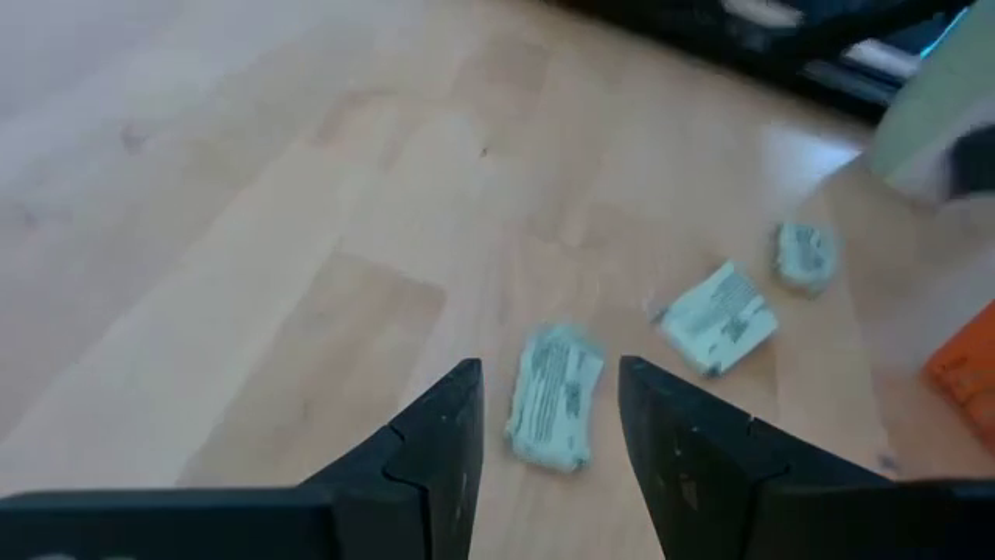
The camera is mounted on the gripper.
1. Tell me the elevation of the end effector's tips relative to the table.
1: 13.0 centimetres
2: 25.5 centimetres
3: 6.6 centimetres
3
